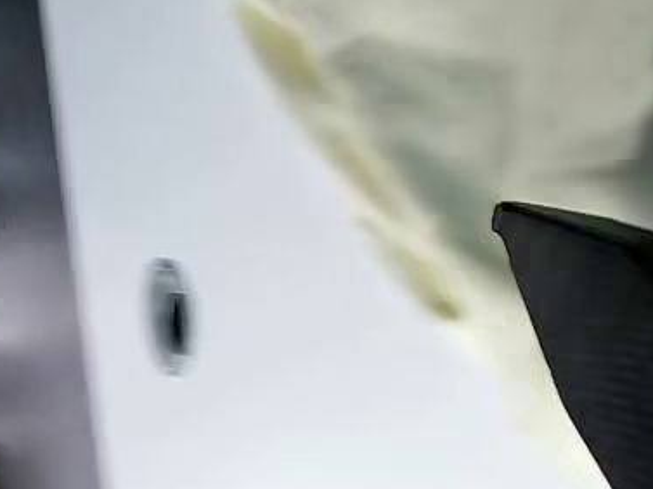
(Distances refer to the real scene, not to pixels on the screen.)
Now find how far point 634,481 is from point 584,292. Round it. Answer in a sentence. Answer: It's about 2 centimetres.
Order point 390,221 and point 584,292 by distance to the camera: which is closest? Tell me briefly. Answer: Point 584,292, it seems.
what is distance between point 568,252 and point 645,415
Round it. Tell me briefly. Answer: roughly 2 centimetres
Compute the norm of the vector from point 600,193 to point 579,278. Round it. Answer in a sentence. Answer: It's about 5 centimetres.
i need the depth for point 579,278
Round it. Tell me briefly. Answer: Roughly 8 centimetres.
